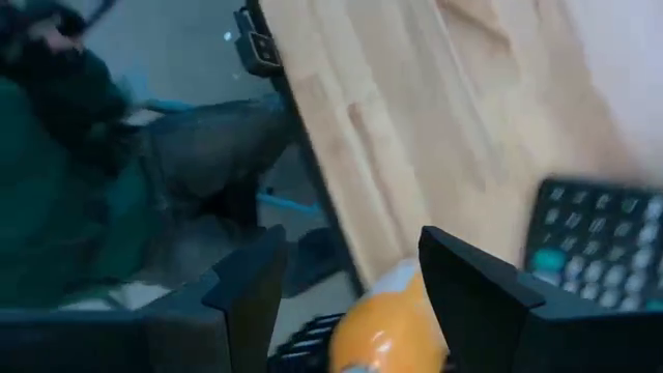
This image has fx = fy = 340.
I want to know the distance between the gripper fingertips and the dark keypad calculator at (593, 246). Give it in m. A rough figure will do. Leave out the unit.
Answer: 0.29
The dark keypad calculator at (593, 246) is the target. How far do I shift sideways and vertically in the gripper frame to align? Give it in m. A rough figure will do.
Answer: right 0.22, down 0.10
